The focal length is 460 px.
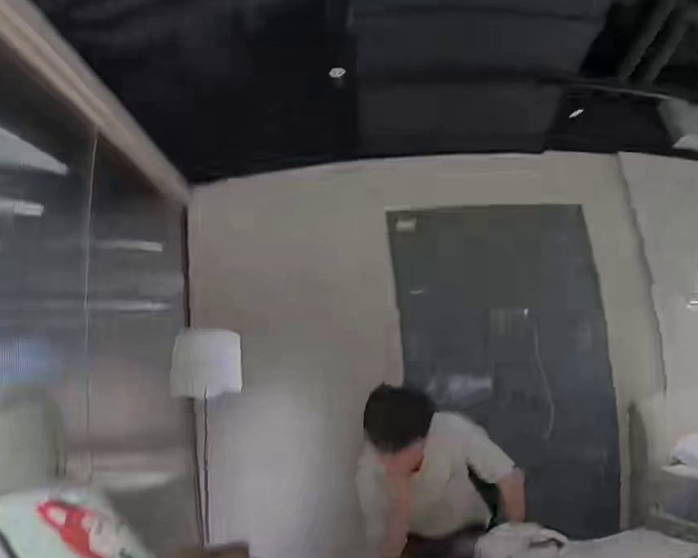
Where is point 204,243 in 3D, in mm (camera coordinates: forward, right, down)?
(3155, -987, -272)

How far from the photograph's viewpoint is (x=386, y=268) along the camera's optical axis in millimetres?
3047

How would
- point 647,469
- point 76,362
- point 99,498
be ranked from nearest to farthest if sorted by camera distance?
1. point 99,498
2. point 76,362
3. point 647,469

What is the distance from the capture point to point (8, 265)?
131.6 cm

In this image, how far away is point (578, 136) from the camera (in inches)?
131.96

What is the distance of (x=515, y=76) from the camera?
2525 millimetres

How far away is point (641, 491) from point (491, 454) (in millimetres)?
1971

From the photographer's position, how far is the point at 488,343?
2.878m

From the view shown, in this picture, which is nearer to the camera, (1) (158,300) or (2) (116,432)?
(2) (116,432)

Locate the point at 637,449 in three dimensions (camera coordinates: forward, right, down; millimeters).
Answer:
(2550, 1930, 957)

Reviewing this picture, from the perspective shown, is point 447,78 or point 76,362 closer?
point 76,362

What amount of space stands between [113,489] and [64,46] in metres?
2.067

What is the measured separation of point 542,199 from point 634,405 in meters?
1.516

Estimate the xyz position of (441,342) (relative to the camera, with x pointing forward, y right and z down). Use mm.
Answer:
(2884, 582, 381)

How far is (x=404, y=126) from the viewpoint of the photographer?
303.3cm

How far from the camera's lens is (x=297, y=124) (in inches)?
134.60

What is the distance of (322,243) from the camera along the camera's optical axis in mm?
3116

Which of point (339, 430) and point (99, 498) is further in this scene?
point (339, 430)

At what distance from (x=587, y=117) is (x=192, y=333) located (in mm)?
3376

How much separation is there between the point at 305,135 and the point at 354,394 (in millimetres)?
1905

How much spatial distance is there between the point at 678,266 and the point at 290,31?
3213mm

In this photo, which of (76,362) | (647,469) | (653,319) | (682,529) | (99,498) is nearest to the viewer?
(99,498)

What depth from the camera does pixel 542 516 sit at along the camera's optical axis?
2.530 m
